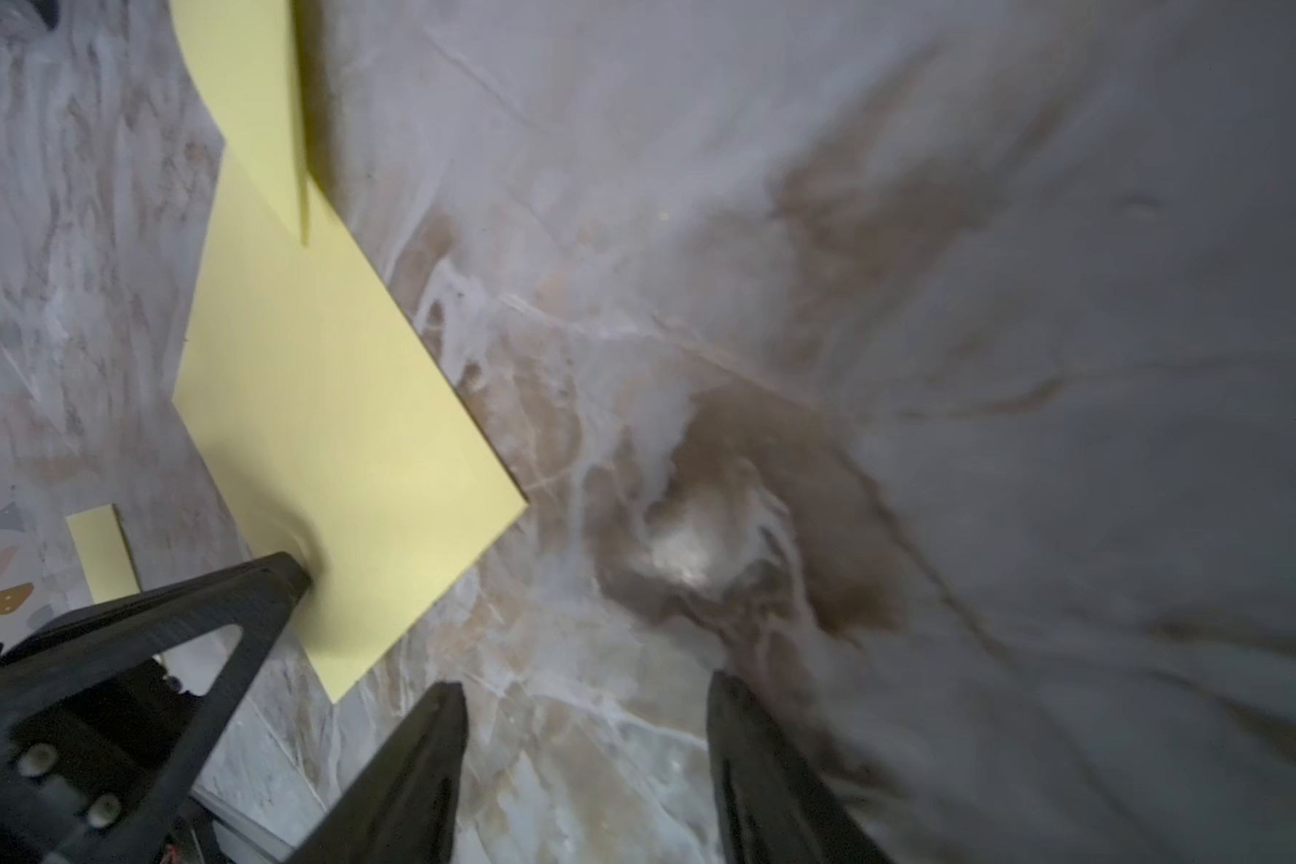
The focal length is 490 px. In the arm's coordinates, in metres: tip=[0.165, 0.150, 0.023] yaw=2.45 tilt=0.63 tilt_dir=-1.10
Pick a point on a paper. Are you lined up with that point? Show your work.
Paper: at (98, 536)
Going straight down, the gripper lands at: (629, 662)
Offset right in the picture: about -0.414 m
Offset up in the picture: about -0.077 m (as if seen from straight overhead; perspective puts the point's pixel above the landing spot)
Picture right, in the arm's axes = (cos(yaw), sin(yaw)) = (cos(2.45), sin(2.45)) = (-0.770, 0.638)
Picture up, in the arm's axes = (-sin(yaw), cos(yaw)) = (-0.638, -0.770)
Move = offset right * picture right + offset up * picture up = -0.414 * (-0.770, 0.638) + (-0.077) * (-0.638, -0.770) = (0.368, -0.205) m
Goal = tip + move = (0.165, 0.150) + (0.368, -0.205) = (0.533, -0.055) m
Distance to move = sqrt(0.368^2 + (-0.205)^2) = 0.421 m
Lined up (within 0.02 m)? 0.421 >= 0.02, so no
